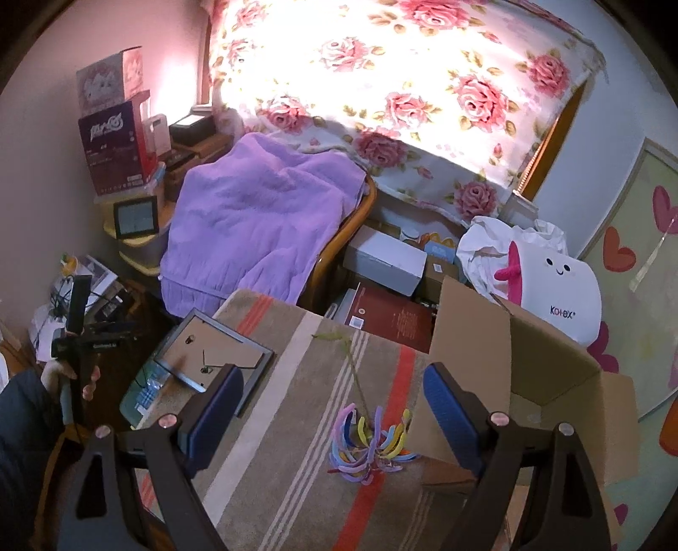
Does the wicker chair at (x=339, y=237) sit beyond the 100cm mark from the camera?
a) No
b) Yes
a

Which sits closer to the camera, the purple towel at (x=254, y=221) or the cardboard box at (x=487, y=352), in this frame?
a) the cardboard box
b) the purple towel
a

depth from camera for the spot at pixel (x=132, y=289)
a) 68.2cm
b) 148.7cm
a

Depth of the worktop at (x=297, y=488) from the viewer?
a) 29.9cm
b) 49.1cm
a

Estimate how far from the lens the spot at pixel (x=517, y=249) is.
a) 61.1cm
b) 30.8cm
a

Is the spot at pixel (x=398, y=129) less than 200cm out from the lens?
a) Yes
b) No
a

